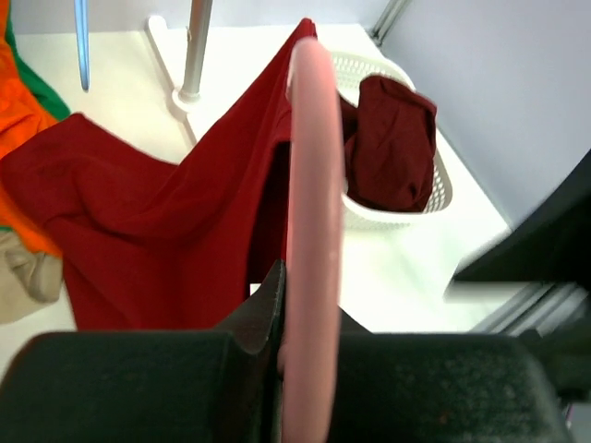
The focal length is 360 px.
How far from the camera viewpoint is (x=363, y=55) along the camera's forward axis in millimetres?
671

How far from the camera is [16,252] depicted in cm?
38.2

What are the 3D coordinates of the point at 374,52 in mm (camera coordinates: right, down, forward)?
(184, -409, 847)

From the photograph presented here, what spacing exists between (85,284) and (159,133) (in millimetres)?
248

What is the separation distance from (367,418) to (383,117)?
0.553 m

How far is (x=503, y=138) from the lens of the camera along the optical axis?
769 millimetres

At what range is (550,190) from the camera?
72.6 centimetres

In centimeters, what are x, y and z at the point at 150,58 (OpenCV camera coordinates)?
(-24.7, -27.9, 59.9)

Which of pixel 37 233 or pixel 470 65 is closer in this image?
pixel 37 233

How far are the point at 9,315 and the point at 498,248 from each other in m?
0.448

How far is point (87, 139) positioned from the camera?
1.511 ft

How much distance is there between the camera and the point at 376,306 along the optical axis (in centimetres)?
53.5

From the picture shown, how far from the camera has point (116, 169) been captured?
462 mm

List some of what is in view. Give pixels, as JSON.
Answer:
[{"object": "t-shirt", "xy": [167, 212]}, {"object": "pink bar", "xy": [314, 204]}]

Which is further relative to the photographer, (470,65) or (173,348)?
(470,65)

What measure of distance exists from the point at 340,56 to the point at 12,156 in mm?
533

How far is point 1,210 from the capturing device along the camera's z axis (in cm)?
39.0

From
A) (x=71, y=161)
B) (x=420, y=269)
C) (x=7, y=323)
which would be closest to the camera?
(x=7, y=323)
